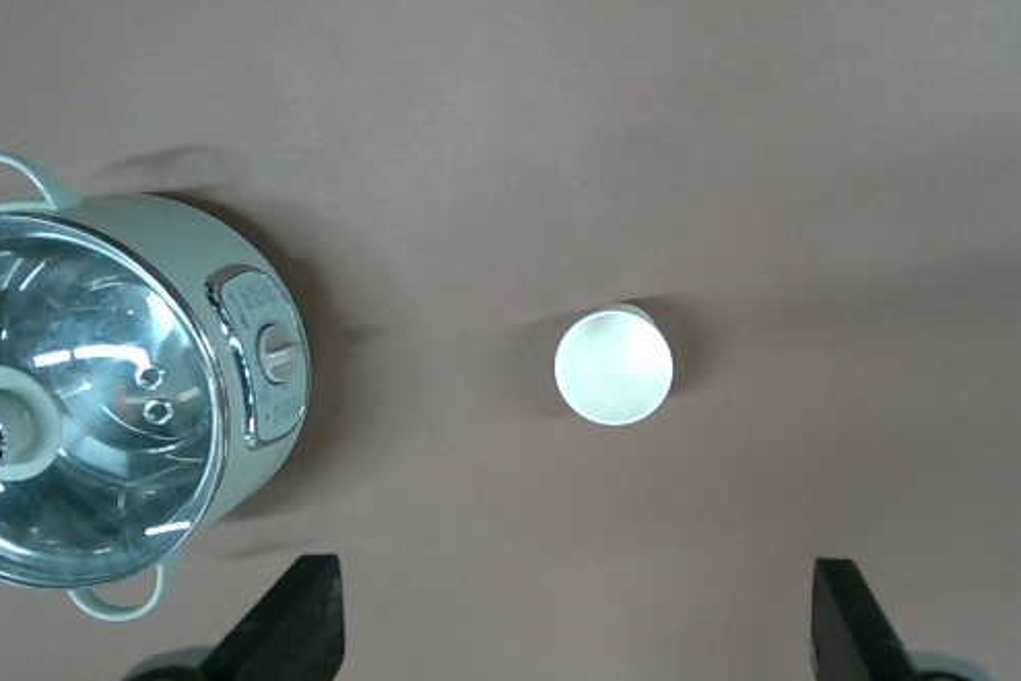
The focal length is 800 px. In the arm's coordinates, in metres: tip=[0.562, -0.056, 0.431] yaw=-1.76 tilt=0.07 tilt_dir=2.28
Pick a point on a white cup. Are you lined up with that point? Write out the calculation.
White cup: at (613, 358)
Going straight down, the gripper lands at: (638, 312)
Offset right in the picture ≈ -0.017 m
Offset up in the picture ≈ -0.030 m
Picture right, in the arm's axes = (cos(yaw), sin(yaw)) = (cos(-1.76), sin(-1.76)) = (-0.188, -0.982)
Picture up, in the arm's axes = (-sin(yaw), cos(yaw)) = (0.982, -0.188)
Move = offset right × picture right + offset up × picture up = -0.017 × (-0.188, -0.982) + (-0.030) × (0.982, -0.188) = (-0.026, 0.022) m
Goal = tip + move = (0.562, -0.056) + (-0.026, 0.022) = (0.536, -0.034) m
Distance to move = √((-0.026)² + 0.022²) = 0.034 m
Lined up (within 0.02 m)? 0.034 ≥ 0.02, so no
